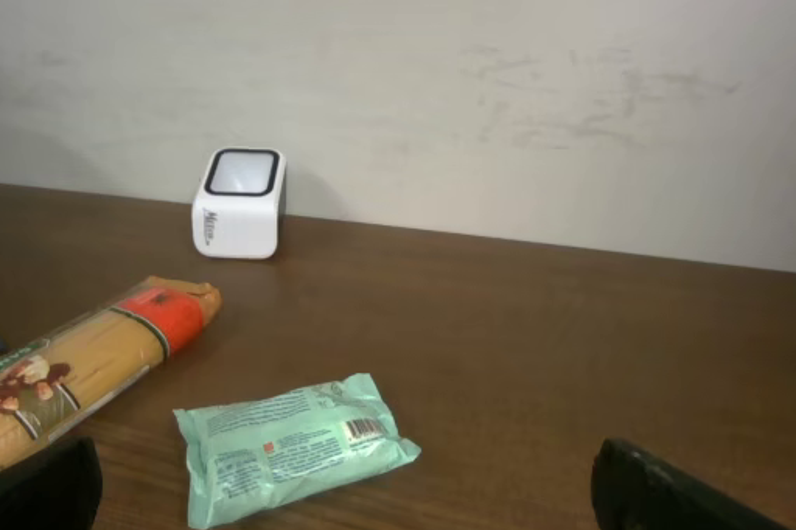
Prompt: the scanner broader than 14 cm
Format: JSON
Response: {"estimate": false}

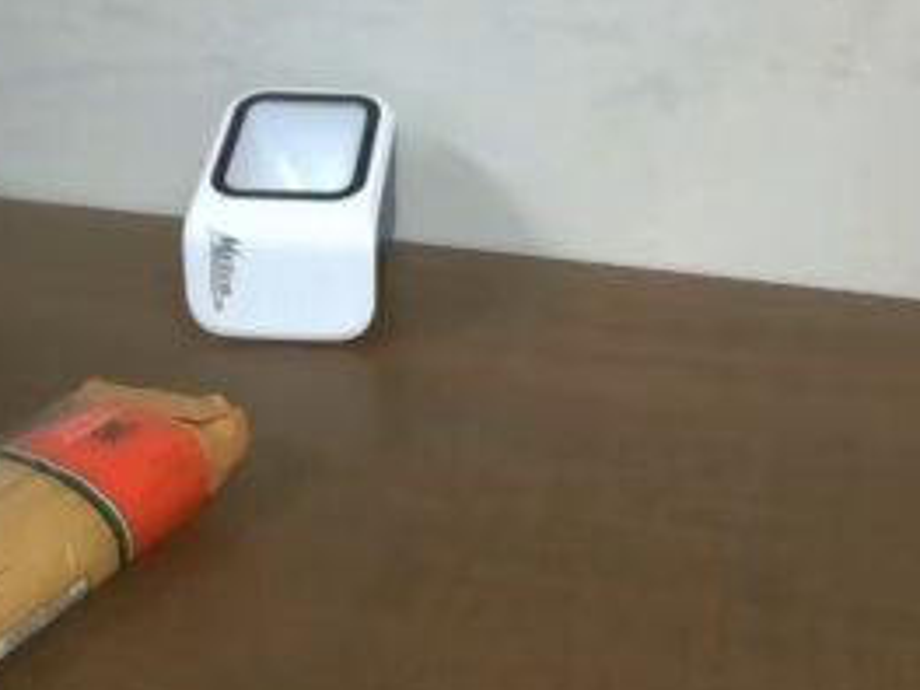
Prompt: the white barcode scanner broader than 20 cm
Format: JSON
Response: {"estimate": false}

